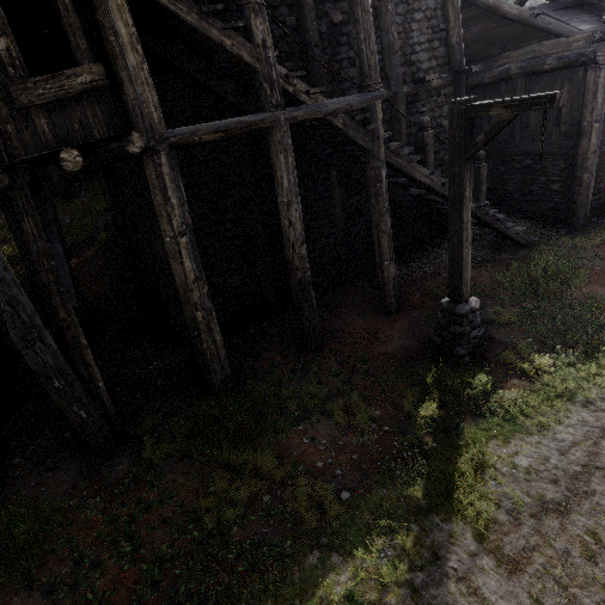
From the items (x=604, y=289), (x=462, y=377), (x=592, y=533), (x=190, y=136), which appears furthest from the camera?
(x=604, y=289)

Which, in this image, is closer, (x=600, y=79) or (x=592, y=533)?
(x=592, y=533)

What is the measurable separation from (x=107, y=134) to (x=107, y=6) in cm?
169

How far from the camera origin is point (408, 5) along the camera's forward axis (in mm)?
10410

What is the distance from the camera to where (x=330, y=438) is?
659 cm

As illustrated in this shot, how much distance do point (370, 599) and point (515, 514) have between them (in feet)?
6.97

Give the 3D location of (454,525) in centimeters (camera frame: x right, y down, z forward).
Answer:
(186, 277, 490)

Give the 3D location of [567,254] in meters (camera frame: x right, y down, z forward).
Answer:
(7.67, -1.41, 11.89)

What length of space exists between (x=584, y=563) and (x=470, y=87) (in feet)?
50.6

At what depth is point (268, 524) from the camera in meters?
5.24

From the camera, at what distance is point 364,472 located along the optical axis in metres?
5.90

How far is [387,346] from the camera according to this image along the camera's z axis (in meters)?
8.93

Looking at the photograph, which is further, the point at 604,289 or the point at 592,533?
the point at 604,289

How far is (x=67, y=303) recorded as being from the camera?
6.15 metres

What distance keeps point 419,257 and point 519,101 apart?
695 cm

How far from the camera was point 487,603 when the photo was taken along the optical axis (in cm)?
413

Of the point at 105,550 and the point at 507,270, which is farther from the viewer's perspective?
the point at 507,270

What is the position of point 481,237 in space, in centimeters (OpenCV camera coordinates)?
(589, -217, 1335)

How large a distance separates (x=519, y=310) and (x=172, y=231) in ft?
26.7

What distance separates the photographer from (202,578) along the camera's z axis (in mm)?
4557

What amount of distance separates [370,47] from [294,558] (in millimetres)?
8827

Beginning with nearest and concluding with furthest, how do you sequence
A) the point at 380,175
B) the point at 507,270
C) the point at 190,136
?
the point at 190,136, the point at 380,175, the point at 507,270

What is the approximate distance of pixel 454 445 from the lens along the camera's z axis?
6.16 meters
